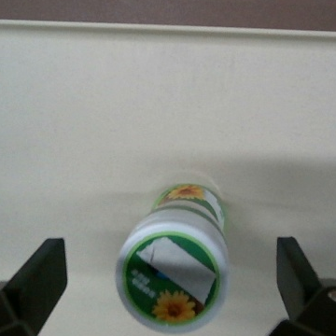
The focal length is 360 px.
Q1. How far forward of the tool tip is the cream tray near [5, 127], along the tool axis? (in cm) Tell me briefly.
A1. Around 10.7 centimeters forward.

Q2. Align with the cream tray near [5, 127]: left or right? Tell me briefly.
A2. From what I can see, left.

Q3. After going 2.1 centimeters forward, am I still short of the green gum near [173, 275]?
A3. no

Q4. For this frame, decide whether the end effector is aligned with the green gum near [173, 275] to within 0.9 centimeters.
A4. no

